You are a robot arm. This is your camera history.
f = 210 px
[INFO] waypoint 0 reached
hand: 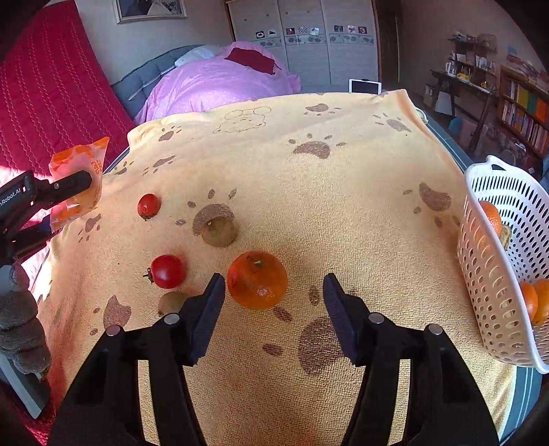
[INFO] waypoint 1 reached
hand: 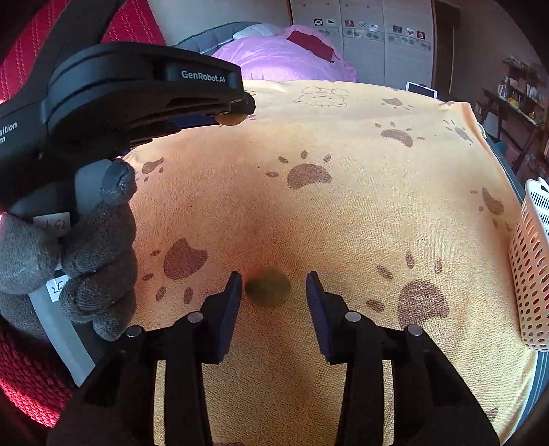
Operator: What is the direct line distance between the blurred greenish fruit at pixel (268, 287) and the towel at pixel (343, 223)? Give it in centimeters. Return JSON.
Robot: {"estimate_cm": 7.9}
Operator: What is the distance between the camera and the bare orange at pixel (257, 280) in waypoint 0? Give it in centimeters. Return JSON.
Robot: {"estimate_cm": 12.4}
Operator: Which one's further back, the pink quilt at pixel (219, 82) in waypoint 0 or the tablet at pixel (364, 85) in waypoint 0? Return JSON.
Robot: {"estimate": "tablet"}
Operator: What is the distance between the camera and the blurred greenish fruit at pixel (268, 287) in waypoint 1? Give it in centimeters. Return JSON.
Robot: {"estimate_cm": 14.2}
